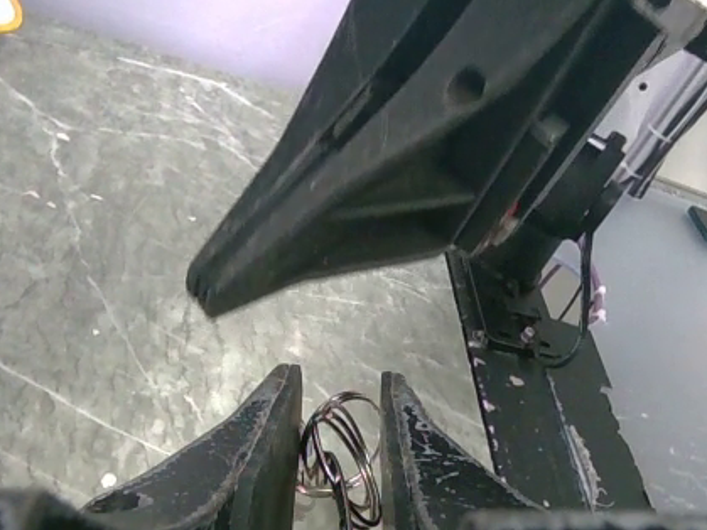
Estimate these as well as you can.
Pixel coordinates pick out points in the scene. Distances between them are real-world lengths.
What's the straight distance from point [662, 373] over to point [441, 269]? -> about 209 millimetres
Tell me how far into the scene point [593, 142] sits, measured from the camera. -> about 463 millimetres
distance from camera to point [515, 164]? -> about 178 millimetres
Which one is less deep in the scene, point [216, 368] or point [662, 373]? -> point [216, 368]
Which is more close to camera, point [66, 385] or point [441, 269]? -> point [66, 385]
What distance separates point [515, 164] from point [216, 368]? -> about 264 millimetres
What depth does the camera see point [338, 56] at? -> about 160 millimetres
